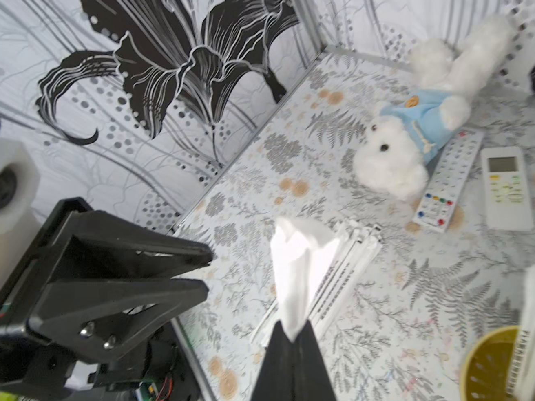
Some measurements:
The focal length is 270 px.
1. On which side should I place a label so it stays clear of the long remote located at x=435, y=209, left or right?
Left
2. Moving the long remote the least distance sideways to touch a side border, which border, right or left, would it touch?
Right
